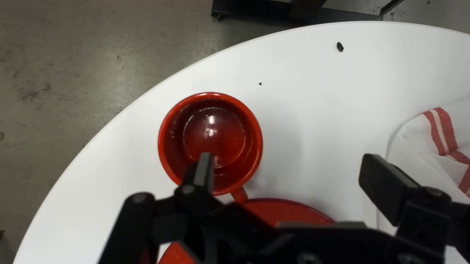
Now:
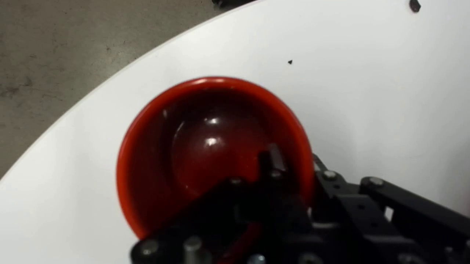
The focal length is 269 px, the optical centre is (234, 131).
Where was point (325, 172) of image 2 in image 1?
on the gripper
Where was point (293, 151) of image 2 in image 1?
[255, 137]
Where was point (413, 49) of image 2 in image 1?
[340, 75]
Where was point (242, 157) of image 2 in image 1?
[230, 143]
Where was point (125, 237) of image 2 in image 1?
hidden
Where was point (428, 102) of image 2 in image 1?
[350, 108]
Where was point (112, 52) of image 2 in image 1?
[122, 60]
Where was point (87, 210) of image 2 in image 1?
[130, 179]
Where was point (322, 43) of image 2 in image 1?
[282, 71]
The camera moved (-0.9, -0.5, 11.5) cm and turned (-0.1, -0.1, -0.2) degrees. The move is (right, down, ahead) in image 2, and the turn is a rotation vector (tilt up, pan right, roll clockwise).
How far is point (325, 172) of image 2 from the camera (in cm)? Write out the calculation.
Same point in image 1: it moves with the camera, so can't triangulate
Estimated depth: about 13.0 cm
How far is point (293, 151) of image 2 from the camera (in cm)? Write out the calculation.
Same point in image 1: (255, 137)
Lens distortion: small
Without the rotation = (255, 137) rotated by (0.1, 0.1, 0.2) degrees = (255, 137)
Shift in x = 255 - 293 = -38 px
Pixels from centre = 255 - 234 = 21 px
Depth = (focal length * move right - pixels from centre * move ahead) / shift = (269 * (-0.9) - 21 * 11.5) / (-38) = (-242.1 - 241.5) / (-38) = -483.6 / (-38) = 12.7 cm
